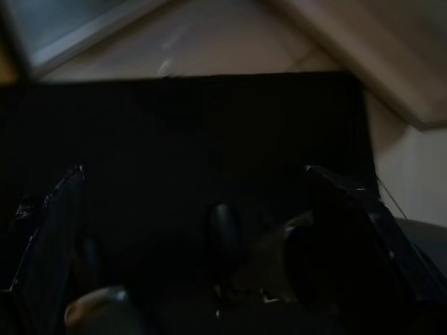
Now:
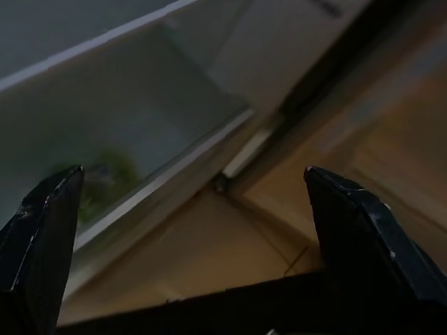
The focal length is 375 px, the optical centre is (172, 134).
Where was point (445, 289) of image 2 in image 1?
on the gripper
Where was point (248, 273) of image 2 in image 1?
[252, 64]
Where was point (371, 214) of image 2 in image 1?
on the gripper
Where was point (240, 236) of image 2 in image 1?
[250, 29]
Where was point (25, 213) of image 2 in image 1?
on the gripper
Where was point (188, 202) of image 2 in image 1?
out of view
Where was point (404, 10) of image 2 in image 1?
out of view
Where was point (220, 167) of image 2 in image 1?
out of view
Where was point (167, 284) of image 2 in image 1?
[170, 62]
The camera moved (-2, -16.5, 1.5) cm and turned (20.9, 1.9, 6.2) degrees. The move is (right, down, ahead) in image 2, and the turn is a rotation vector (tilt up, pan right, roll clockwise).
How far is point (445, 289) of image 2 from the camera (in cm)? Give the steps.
Match in image 1: it moves with the camera, so can't triangulate
Depth ≈ 6.4 cm
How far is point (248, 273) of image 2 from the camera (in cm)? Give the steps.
Match in image 1: (252, 64)
Lens distortion: small
With the camera's turn undone = (252, 64) rotated by (-20.9, -1.9, -6.2) degrees = (238, 195)
Parallax in y = 195 − 273 = -78 px
Pixels from centre = 195 − 134 = 61 px
Depth = (focal length × move down − pixels from centre × move ahead) / parallax = (375 × (-16.5) − 61 × 1.5) / (-78) = (-6187.5 − 91.5) / (-78) = -6279 / (-78) = 80.5 cm
